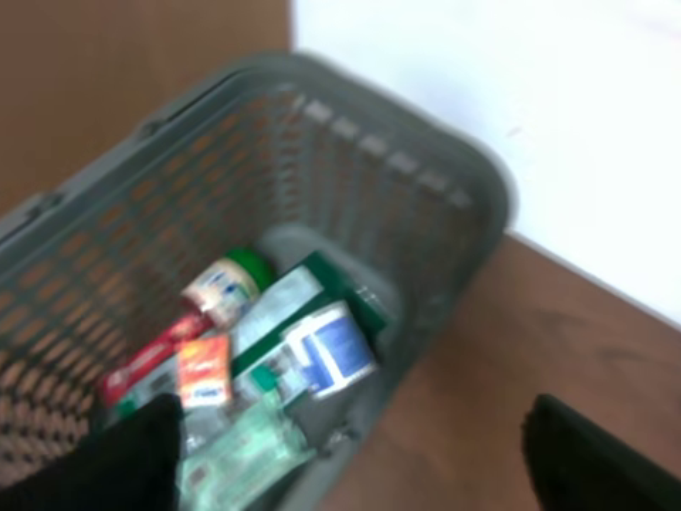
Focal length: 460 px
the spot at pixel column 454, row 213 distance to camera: 43cm
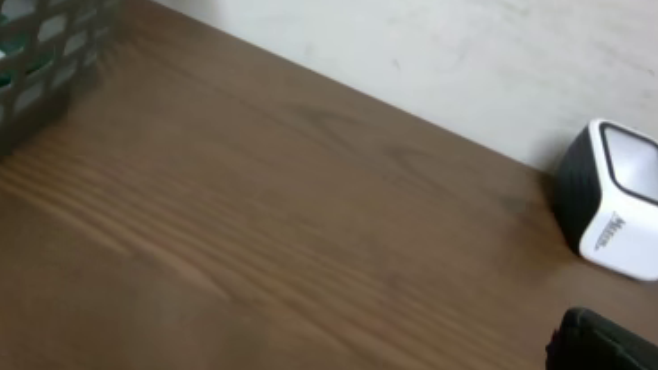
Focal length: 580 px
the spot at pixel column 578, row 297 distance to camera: 48cm
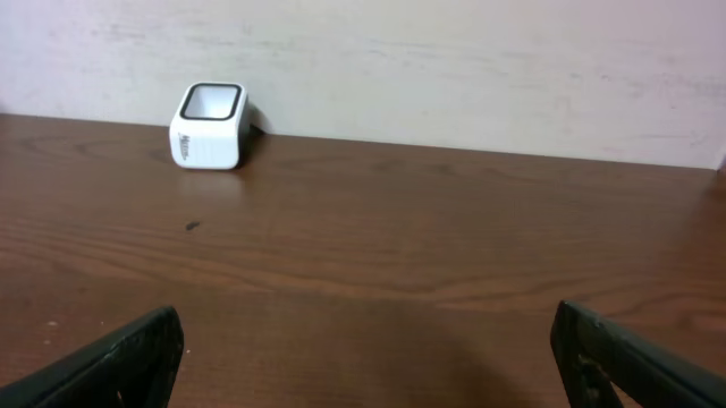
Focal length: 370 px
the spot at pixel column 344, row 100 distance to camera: 58cm
